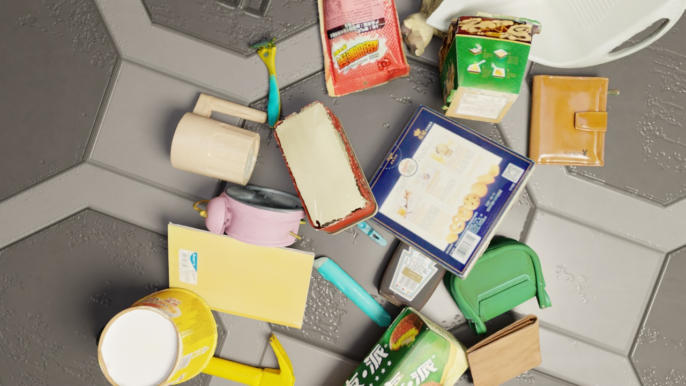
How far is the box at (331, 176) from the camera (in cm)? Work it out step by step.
Edge pixels: (300, 109), (352, 226)
Actual size parallel to the image plane ≈ 17.6 cm
Apparent size = √((352 - 300)² + (226 - 109)²) = 128 px
Focal length ≈ 490 px
Depth = focal length · actual size / apparent size = 490 · 17.6 / 128 = 67.4 cm
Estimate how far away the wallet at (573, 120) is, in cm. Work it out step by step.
Edge pixels: (573, 76), (573, 166)
Actual size parallel to the image plane ≈ 13.2 cm
Apparent size = 166 - 76 = 90 px
Depth = focal length · actual size / apparent size = 490 · 13.2 / 90 = 71.9 cm
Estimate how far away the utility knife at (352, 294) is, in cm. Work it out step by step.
Edge pixels: (315, 258), (389, 325)
Actual size parallel to the image plane ≈ 14.9 cm
Apparent size = √((389 - 315)² + (325 - 258)²) = 100 px
Depth = focal length · actual size / apparent size = 490 · 14.9 / 100 = 73.0 cm
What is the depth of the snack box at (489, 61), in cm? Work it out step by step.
Edge pixels: (489, 14), (489, 122)
Actual size parallel to the image plane ≈ 14.6 cm
Apparent size = 122 - 14 = 108 px
Depth = focal length · actual size / apparent size = 490 · 14.6 / 108 = 66.2 cm
